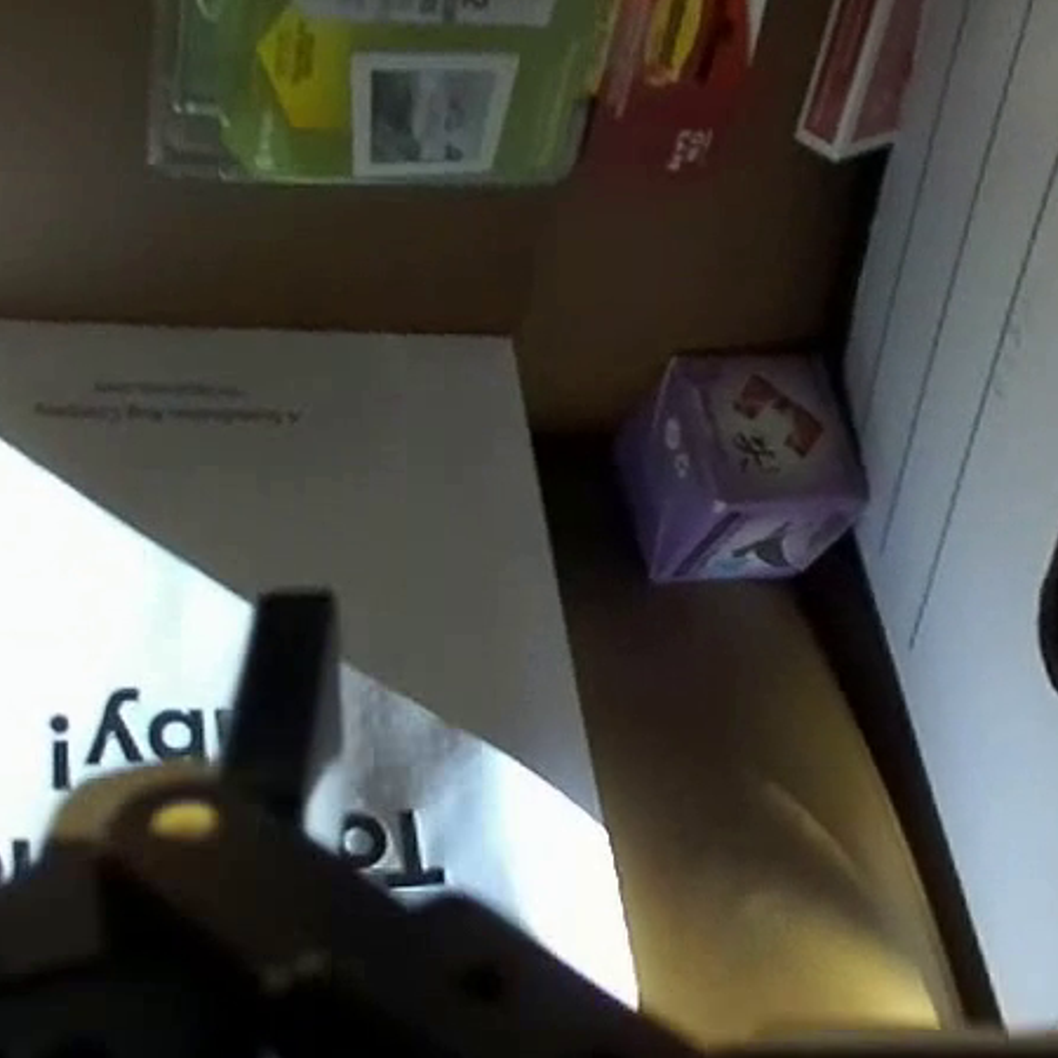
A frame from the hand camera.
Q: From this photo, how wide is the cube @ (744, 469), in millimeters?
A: 80 millimeters
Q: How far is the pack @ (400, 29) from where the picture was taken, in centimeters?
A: 46 centimeters
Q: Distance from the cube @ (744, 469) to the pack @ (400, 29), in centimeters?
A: 18 centimeters
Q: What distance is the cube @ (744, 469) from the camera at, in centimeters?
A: 56 centimeters
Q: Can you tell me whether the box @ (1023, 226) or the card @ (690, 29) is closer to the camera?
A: the box
